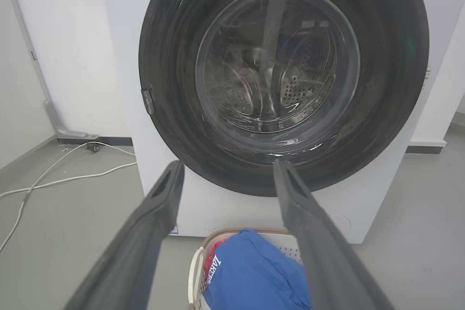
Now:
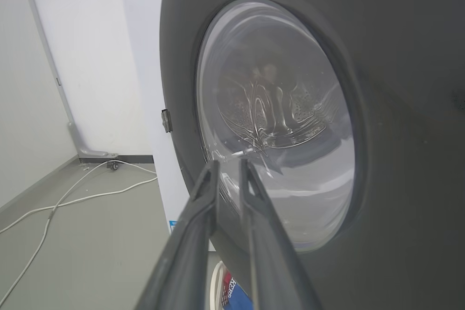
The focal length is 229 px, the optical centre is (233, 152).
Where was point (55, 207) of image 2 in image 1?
[30, 190]
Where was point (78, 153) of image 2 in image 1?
[56, 134]
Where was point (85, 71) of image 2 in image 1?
[62, 45]
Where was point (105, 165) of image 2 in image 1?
[85, 146]
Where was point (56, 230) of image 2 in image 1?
[30, 213]
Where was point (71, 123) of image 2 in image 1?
[47, 101]
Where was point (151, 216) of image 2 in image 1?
[132, 201]
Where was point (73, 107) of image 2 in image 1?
[49, 84]
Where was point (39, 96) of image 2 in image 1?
[12, 70]
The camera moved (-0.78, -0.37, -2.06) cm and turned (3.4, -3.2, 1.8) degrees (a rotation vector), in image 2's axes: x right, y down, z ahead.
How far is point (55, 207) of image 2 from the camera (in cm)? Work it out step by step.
In image 1: (30, 190)
Lens distortion: too large to triangulate
Depth by eye ≈ 95.0 cm
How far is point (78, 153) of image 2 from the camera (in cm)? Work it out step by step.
In image 1: (56, 134)
Lens distortion: small
Corrected for the turn = (56, 134) rotated by (-3.4, 3.2, -1.8) degrees = (76, 153)
Shift in x = 76 − 78 = -2 px, too small to triangulate
Depth by eye ≈ 123.2 cm
